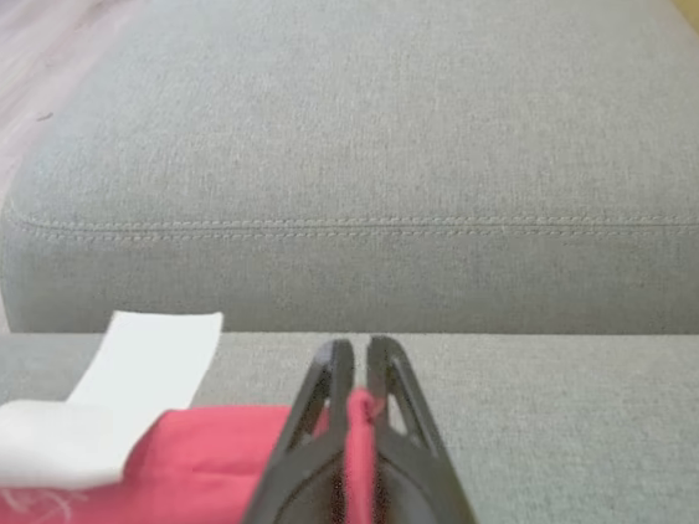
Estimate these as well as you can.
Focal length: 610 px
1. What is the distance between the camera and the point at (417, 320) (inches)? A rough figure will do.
roughly 15 in
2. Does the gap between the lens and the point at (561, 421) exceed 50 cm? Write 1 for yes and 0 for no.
0
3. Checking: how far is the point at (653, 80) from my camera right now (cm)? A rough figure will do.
roughly 45 cm
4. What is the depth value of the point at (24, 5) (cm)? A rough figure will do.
roughly 175 cm
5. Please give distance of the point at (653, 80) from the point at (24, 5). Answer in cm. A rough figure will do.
roughly 181 cm
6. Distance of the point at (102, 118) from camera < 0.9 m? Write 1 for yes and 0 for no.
1
